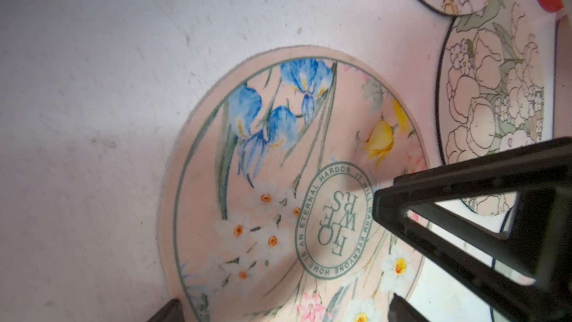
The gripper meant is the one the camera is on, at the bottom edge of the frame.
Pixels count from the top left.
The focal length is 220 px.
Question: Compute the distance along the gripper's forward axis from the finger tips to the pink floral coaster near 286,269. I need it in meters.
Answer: 0.024 m

